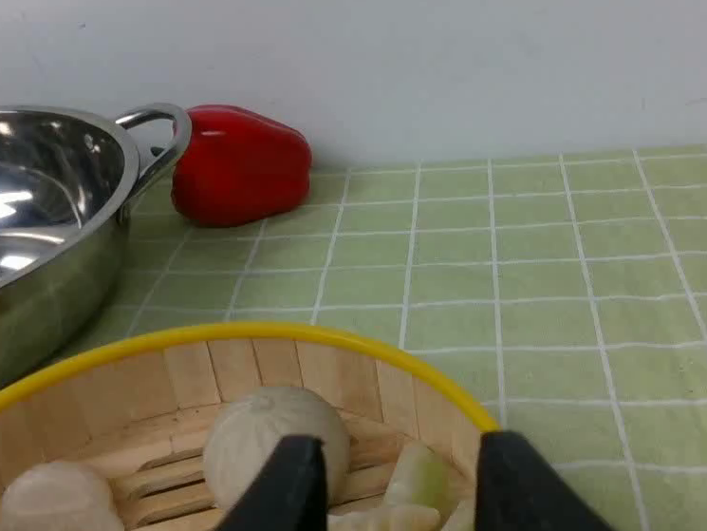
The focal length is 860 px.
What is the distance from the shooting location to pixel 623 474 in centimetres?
33.2

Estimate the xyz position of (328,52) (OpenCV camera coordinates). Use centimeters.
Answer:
(-1.6, -14.1, 57.1)

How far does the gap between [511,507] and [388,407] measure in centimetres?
25.7

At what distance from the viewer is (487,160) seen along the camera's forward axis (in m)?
0.603

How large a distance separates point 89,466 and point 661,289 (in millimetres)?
286

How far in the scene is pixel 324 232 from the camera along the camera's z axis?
1.789 ft

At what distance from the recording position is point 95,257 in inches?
17.60

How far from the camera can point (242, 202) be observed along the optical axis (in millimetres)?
552

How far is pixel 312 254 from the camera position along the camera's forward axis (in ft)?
1.712

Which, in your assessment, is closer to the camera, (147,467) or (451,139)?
(147,467)

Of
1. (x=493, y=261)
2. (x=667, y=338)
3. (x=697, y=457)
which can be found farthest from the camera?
(x=493, y=261)

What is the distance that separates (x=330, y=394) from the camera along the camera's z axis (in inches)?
14.36

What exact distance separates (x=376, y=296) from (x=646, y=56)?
0.796 feet

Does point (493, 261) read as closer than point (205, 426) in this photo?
No

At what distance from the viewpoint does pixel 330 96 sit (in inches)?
23.21

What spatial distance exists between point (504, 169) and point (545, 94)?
0.184 ft

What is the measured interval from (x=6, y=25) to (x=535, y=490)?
0.579 meters

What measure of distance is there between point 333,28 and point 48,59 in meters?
0.199

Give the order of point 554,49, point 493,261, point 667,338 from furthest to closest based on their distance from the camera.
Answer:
point 554,49
point 493,261
point 667,338

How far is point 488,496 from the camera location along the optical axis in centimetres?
10.5

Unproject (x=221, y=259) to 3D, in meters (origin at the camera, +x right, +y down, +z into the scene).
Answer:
(-0.081, -0.003, 0.531)

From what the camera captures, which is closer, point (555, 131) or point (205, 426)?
point (205, 426)

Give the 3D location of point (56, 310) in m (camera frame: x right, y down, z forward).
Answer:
(-0.148, 0.022, 0.433)
